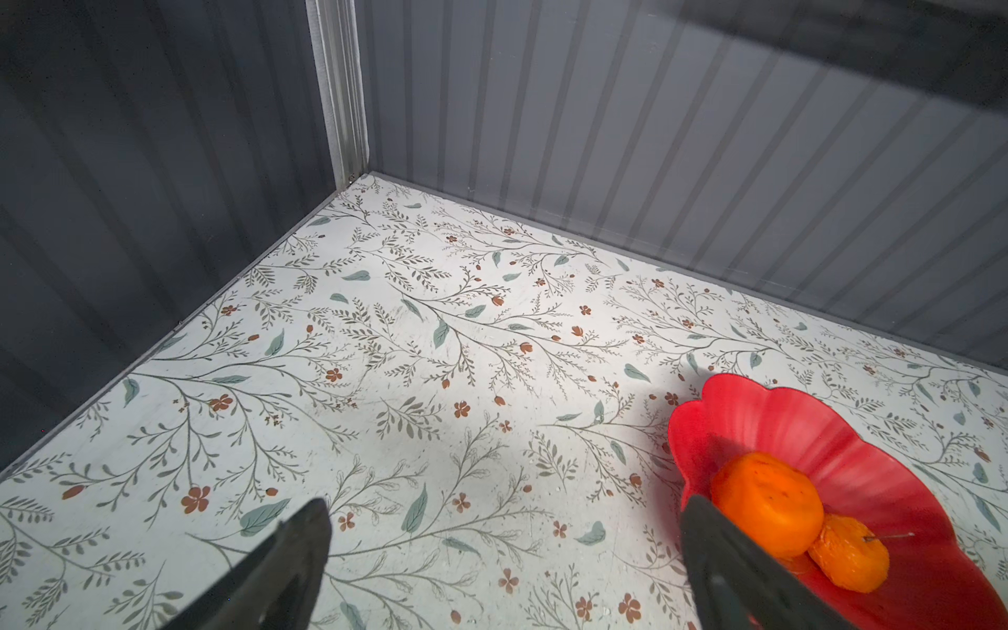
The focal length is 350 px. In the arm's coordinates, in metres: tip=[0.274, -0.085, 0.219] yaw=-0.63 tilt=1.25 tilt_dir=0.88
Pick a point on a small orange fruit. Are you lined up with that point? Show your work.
Small orange fruit: at (764, 495)
Spot straight below the gripper: (446, 623)
Gap right in the picture ≈ 0.230 m
Gap up in the picture ≈ 0.067 m
Picture right, in the arm's axes = (cos(yaw), sin(yaw)) = (cos(-0.63), sin(-0.63)) = (0.808, -0.589)
Picture up, in the arm's axes = (-sin(yaw), cos(yaw)) = (0.589, 0.808)
Move = gap right × picture right + gap up × picture up = 0.230 × (0.808, -0.589) + 0.067 × (0.589, 0.808) = (0.225, -0.081) m
Target = tip + move = (0.274, -0.085) + (0.225, -0.081) = (0.499, -0.166) m
Distance to move = √(0.225² + (-0.081)²) = 0.239 m
Lined up (within 0.02 m)? 0.239 ≥ 0.02, so no
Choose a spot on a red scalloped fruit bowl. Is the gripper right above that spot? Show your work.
Red scalloped fruit bowl: at (901, 605)
Spot straight below the gripper: (446, 623)
Gap right in the picture ≈ 0.364 m
Gap up in the picture ≈ 0.013 m
Picture right, in the arm's axes = (cos(yaw), sin(yaw)) = (cos(-0.63), sin(-0.63)) = (0.808, -0.589)
Picture up, in the arm's axes = (-sin(yaw), cos(yaw)) = (0.589, 0.808)
Move = gap right × picture right + gap up × picture up = 0.364 × (0.808, -0.589) + 0.013 × (0.589, 0.808) = (0.302, -0.204) m
Target = tip + move = (0.274, -0.085) + (0.302, -0.204) = (0.576, -0.289) m
Distance to move = √(0.302² + (-0.204)²) = 0.364 m
Lined up (within 0.02 m)? 0.364 ≥ 0.02, so no
